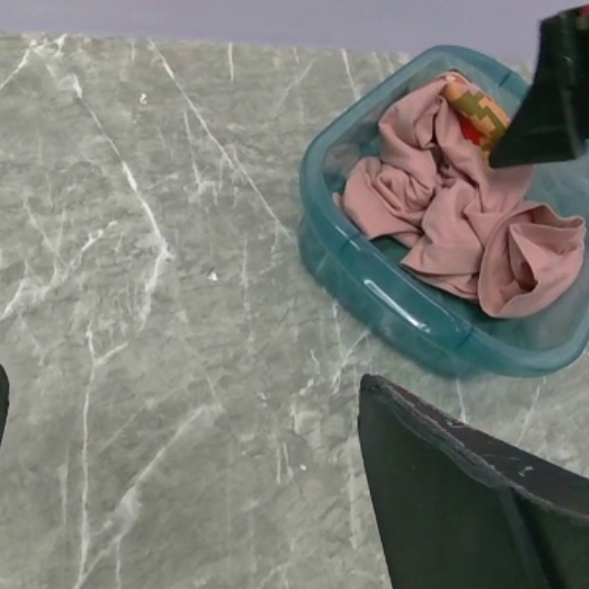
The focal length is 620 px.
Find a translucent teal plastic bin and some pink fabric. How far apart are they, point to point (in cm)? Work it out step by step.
Translucent teal plastic bin: at (431, 325), depth ≈ 41.5 cm
Pink fabric: at (497, 249), depth ≈ 50.8 cm
Offset across the image ≈ 10.8 cm
Depth offset = 50.8 - 41.5 = 9.3 cm
Distance = √(offset across the image² + depth offset²) = √(10.8² + 9.3²) = 14.3 cm
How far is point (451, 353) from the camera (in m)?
0.420
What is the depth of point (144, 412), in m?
0.401
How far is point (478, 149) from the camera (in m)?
0.544
